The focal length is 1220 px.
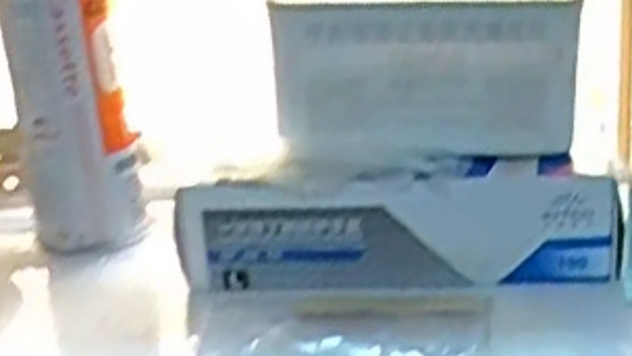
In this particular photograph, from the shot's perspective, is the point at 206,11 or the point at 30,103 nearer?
the point at 30,103

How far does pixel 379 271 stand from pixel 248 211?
7.3 centimetres

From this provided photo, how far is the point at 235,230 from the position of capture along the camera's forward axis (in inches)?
24.41

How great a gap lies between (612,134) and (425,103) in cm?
21.2

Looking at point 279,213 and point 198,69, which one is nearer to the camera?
point 279,213

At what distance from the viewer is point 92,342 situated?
69.7 centimetres

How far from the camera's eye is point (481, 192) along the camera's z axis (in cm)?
59.3

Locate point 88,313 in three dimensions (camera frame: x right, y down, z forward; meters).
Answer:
(-0.129, 0.077, 0.695)

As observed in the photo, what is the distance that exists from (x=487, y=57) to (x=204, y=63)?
987 millimetres

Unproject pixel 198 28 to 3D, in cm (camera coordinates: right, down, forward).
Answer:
(-14.2, -18.2, 150.4)

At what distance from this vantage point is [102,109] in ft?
2.212

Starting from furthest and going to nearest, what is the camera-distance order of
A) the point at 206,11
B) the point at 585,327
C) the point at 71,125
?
the point at 206,11
the point at 71,125
the point at 585,327

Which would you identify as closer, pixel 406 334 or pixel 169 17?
pixel 406 334

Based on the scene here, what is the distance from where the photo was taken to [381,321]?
58.7 centimetres

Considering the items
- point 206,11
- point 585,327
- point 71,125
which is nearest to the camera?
point 585,327

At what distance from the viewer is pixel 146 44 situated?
1549 millimetres

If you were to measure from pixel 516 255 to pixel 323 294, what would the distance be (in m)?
0.100

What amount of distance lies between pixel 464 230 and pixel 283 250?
0.303ft

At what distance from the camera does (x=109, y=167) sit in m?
0.676

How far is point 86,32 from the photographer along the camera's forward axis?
2.146 feet

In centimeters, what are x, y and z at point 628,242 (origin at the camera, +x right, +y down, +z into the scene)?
(15.7, 3.2, 60.5)

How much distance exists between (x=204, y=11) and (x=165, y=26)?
0.072m

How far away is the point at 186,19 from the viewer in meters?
1.497
